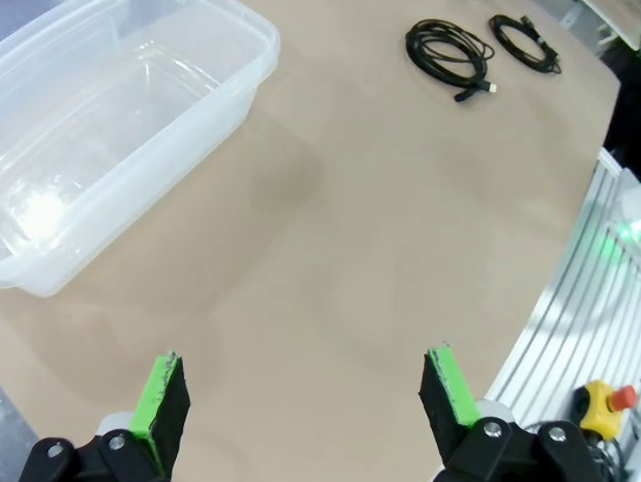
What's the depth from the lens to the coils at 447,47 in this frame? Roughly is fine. Maybe 24 inches.
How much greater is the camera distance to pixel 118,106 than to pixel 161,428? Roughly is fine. Approximately 12 inches.
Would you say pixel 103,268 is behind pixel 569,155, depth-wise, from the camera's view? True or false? false
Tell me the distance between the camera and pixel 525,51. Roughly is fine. I'd say 27 inches.
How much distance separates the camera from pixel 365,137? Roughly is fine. I'd say 19 inches.
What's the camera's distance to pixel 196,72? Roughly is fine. About 18 inches from the camera.
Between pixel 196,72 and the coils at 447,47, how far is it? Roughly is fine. That's roughly 16 inches.
